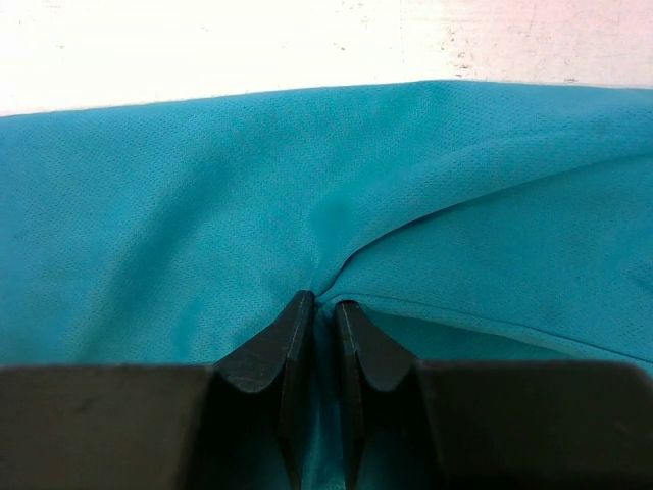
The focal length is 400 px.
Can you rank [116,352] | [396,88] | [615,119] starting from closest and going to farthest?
[615,119], [396,88], [116,352]

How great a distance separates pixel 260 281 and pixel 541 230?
0.10m

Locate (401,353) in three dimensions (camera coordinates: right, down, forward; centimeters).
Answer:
(1.7, 2.4, 8.6)

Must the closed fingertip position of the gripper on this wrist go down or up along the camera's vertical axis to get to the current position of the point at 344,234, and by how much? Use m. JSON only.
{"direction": "up", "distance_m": 0.022}

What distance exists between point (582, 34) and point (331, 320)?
0.13 meters

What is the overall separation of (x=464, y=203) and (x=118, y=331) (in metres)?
0.14

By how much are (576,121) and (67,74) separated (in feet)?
0.69

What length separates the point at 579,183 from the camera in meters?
0.13

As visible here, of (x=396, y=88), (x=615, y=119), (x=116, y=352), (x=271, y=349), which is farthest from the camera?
(x=116, y=352)

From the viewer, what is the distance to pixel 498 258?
13.2 cm

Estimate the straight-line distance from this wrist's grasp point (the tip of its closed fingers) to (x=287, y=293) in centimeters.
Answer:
1.1

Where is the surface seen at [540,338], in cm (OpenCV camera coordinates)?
(6.8, 3.0, 12.6)

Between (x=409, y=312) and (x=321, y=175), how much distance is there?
0.06 meters

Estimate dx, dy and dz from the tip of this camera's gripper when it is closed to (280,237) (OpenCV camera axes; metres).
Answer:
(-0.014, -0.021, 0.002)

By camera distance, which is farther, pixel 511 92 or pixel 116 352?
pixel 116 352

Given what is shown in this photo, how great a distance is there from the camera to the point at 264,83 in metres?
0.16

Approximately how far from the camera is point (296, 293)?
139 millimetres

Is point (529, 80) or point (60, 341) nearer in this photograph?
point (529, 80)

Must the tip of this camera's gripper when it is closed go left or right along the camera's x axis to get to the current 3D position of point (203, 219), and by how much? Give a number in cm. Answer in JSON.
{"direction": "left", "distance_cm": 4.4}

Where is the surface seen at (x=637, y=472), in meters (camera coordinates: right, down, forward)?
(0.022, 0.016, 0.028)

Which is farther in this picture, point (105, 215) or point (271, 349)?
point (105, 215)

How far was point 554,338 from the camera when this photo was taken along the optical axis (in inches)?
4.94

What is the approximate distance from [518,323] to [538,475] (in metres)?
0.11

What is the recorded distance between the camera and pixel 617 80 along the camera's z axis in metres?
0.14

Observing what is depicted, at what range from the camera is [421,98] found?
5.57 inches

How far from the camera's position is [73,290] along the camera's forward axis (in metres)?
0.17

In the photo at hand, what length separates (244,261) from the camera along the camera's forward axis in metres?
0.15
